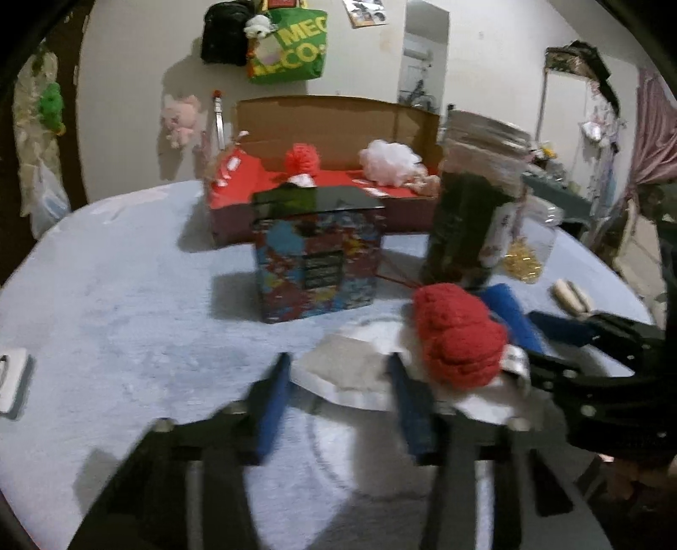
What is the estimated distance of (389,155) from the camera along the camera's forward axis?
0.345 metres

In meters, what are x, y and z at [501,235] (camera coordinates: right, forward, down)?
(0.101, 0.136, -0.037)

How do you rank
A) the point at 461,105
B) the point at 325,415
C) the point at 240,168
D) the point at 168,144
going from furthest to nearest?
the point at 461,105 → the point at 168,144 → the point at 240,168 → the point at 325,415

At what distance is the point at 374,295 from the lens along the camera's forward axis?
0.170 meters

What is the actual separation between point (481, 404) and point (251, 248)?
19.6 cm

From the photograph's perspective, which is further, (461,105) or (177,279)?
(461,105)

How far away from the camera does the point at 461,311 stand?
0.121 m

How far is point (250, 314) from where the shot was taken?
148 millimetres

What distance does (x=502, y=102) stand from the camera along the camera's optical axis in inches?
44.52

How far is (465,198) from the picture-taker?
13.4cm

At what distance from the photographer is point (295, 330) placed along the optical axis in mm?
142

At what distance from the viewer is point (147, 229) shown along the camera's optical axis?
0.751 feet

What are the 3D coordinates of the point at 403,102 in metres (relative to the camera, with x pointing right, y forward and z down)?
(0.346, 1.083, -1.023)

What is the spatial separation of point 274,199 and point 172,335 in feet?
0.320

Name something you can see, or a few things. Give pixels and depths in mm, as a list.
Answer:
- crumpled white tissue (339, 368): 114 mm

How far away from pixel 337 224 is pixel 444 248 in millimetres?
80

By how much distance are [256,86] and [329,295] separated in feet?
4.098

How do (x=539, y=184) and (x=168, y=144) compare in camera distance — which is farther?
(x=168, y=144)
